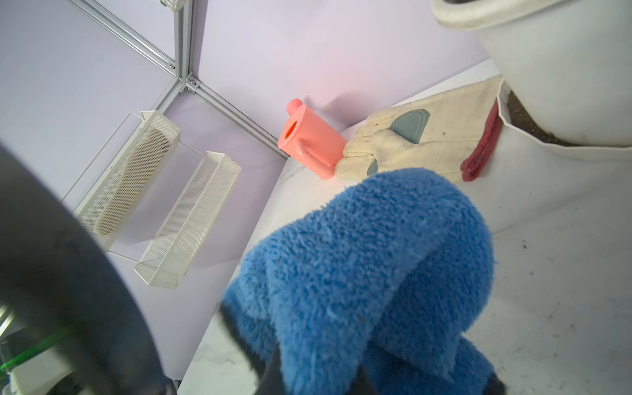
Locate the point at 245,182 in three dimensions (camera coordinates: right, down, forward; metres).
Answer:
(-0.226, -0.035, 0.754)

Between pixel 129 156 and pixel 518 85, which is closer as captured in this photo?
pixel 518 85

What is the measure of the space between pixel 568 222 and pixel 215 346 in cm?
63.4

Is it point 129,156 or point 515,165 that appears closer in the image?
point 515,165

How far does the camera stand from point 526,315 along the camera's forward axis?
148mm

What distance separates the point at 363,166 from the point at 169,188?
563 millimetres

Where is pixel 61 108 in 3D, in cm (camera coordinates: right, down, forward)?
(-60.7, -19.0, 53.4)

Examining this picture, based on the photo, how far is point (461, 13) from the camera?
120mm

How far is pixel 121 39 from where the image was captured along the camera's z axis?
597 mm

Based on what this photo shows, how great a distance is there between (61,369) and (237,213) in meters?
0.635

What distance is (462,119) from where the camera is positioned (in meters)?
0.252

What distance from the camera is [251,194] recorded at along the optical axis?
76.4 cm

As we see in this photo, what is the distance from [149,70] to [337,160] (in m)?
0.610

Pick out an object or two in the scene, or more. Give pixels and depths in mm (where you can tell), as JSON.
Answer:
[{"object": "white plant pot", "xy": [564, 68], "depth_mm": 120}, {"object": "pink watering can", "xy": [309, 143], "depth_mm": 404}, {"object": "blue rag", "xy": [369, 273]}]

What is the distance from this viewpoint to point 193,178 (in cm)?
64.7

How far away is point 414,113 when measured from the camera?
32.3cm

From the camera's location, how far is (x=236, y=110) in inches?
28.61

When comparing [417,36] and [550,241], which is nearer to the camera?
[550,241]
